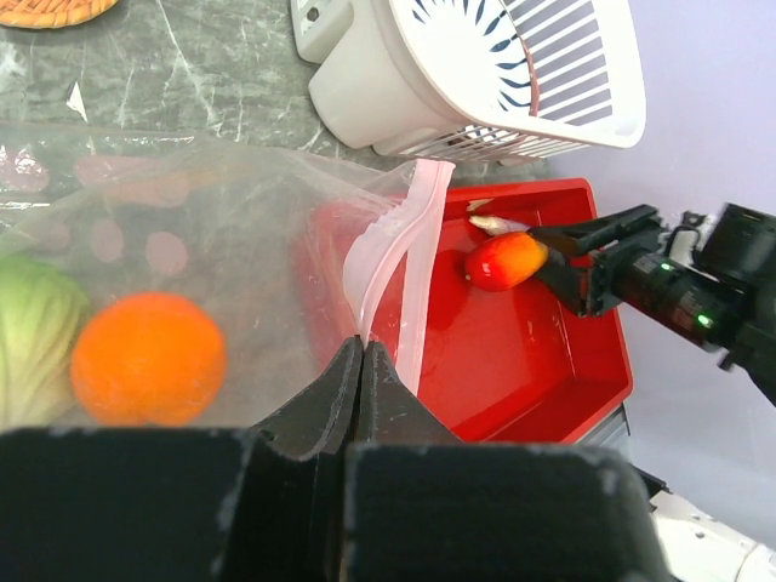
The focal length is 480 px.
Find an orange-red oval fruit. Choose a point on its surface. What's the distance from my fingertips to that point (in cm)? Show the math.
Where the fingertips would meet: pixel (367, 350), depth ≈ 14.9 cm
Orange-red oval fruit: pixel (505, 260), depth ≈ 50.3 cm
Forward = object depth − fingertip depth = 50.3 − 14.9 = 35.4 cm
Right of the fingertips ≈ 13.2 cm
Down from the fingertips ≈ -5.4 cm
Straight-line distance = √(forward² + right² + down²) = √(35.4² + 13.2² + (-5.4)²) = 38.2 cm
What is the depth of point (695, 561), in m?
0.403
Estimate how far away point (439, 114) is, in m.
0.360
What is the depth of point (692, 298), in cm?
39.6
